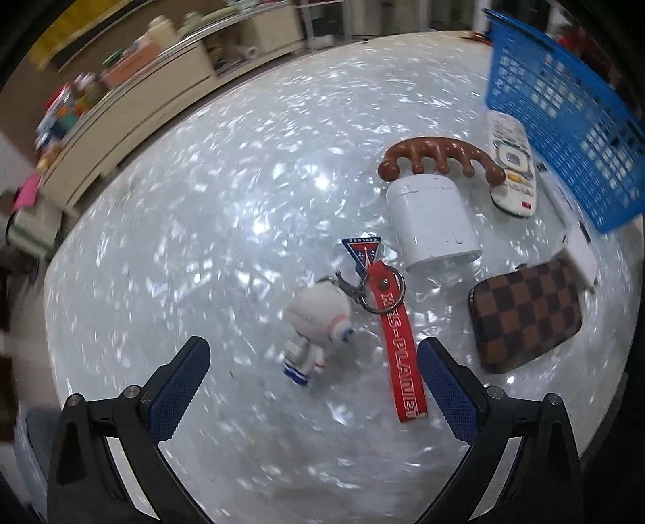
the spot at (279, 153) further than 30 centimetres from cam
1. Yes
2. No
2
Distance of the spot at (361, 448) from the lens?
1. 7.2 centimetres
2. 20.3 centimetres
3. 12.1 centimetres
3
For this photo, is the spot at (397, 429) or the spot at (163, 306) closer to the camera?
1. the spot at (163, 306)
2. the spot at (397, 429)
2
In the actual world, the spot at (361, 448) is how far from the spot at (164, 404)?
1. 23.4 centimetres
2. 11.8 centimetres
2
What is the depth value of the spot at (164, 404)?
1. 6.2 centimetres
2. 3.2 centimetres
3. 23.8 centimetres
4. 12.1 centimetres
1
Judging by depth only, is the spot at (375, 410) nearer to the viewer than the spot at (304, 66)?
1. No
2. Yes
2
